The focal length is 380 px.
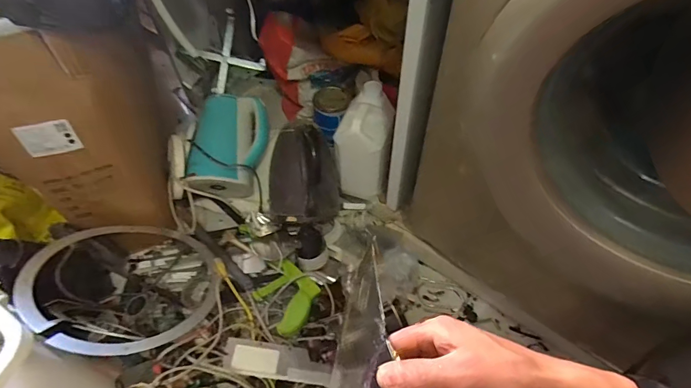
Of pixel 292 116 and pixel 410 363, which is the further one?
pixel 292 116

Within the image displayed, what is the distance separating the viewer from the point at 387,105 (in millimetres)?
793

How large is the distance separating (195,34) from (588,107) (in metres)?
1.07

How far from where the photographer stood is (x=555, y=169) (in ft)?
1.64

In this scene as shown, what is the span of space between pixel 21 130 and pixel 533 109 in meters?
0.77

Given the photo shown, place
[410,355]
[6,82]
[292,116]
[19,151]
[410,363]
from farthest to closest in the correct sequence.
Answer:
1. [292,116]
2. [19,151]
3. [6,82]
4. [410,355]
5. [410,363]

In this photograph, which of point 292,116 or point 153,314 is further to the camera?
point 292,116

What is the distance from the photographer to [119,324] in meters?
0.77

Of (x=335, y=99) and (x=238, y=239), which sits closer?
(x=238, y=239)

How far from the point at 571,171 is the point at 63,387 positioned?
0.80m

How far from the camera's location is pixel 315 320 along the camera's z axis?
75.6 centimetres

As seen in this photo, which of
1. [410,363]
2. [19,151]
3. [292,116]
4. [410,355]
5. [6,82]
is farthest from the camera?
[292,116]

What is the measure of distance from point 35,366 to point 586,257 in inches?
29.15

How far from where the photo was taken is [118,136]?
744mm

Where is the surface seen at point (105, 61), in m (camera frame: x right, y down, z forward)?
(-0.431, -0.238, 0.679)

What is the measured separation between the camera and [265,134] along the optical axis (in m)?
0.92

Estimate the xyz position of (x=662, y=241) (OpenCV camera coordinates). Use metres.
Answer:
(0.393, 0.060, 0.468)

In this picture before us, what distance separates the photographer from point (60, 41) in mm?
565

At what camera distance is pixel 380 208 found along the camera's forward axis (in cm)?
90.4

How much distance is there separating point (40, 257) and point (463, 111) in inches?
28.81

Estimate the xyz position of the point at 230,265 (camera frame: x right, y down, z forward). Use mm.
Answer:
(-236, 147, 775)

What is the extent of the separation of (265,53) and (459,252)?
68.0cm

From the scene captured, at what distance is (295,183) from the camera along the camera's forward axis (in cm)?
80.1
